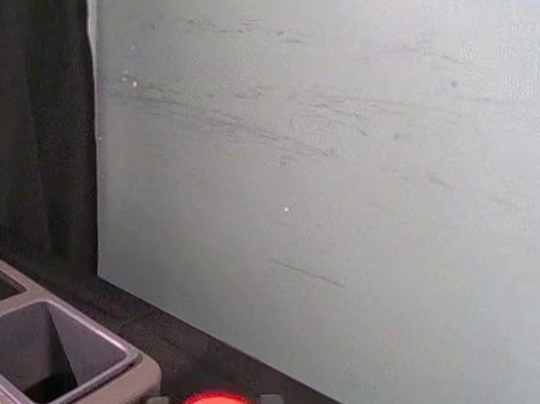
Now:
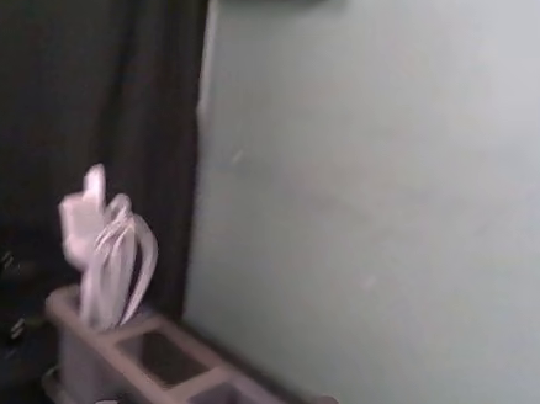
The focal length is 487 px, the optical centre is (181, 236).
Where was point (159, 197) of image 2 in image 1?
[53, 138]
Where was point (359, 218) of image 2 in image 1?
[267, 137]
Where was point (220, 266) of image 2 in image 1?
[129, 210]
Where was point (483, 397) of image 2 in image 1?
[406, 314]
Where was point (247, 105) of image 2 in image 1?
[138, 22]
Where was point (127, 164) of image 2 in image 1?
[10, 101]
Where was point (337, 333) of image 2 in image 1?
[255, 266]
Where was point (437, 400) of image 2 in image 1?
[360, 325]
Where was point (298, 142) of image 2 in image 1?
[196, 57]
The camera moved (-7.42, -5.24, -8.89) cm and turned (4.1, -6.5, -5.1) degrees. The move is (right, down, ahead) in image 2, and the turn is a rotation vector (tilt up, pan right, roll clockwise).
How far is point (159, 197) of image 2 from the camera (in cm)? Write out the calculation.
Same point in image 1: (53, 138)
Lens distortion: small
With the camera's turn undone = (53, 138) rotated by (-4.1, 6.5, 5.1) degrees = (119, 167)
Disparity in x = 119 - 159 = -40 px
Pixels from centre = 119 - 181 = -62 px
Depth = (focal length * move right - pixels from centre * move ahead) / disparity = (487 * (-7.42) - (-62) * (-8.89)) / (-40) = (-3613.54 - 551.18) / (-40) = -4164.72 / (-40) = 104.1 cm
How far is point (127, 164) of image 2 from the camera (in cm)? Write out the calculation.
Same point in image 1: (10, 101)
Lens distortion: small
With the camera's turn undone = (10, 101) rotated by (-4.1, 6.5, 5.1) degrees = (83, 130)
Disparity in x = 83 - 127 = -44 px
Pixels from centre = 83 - 181 = -98 px
Depth = (focal length * move right - pixels from centre * move ahead) / disparity = (487 * (-7.42) - (-98) * (-8.89)) / (-44) = (-3613.54 - 871.22) / (-44) = -4484.76 / (-44) = 101.9 cm
